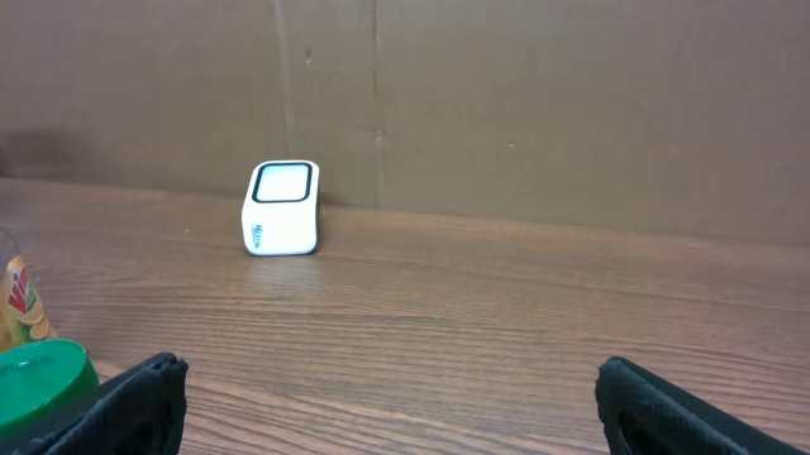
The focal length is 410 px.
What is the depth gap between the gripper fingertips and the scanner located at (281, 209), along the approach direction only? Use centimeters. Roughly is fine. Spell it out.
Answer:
Thirty-nine centimetres.
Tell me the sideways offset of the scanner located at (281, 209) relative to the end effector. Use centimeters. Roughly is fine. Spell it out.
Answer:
Fifteen centimetres left.
